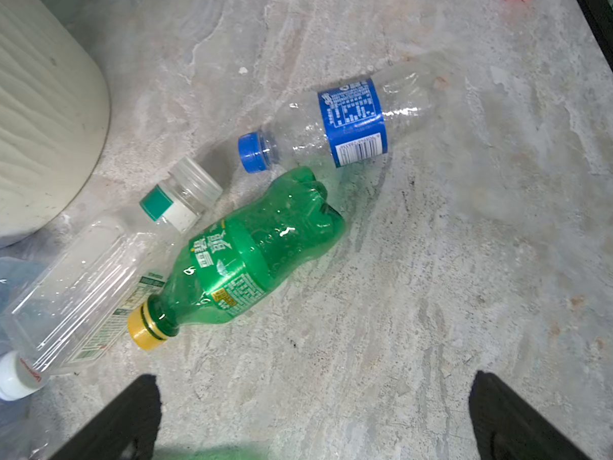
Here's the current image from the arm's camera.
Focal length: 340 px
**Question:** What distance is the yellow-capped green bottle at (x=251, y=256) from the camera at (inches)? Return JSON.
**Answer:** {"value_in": 8.8}

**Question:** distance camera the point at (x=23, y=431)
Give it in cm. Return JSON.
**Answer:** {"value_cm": 26.3}

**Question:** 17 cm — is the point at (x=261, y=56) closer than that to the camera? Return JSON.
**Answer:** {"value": false}

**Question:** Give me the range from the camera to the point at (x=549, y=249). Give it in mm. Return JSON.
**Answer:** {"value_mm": 251}

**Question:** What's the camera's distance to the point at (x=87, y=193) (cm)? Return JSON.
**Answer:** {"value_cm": 31.8}

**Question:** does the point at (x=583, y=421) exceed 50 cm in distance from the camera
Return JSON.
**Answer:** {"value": false}

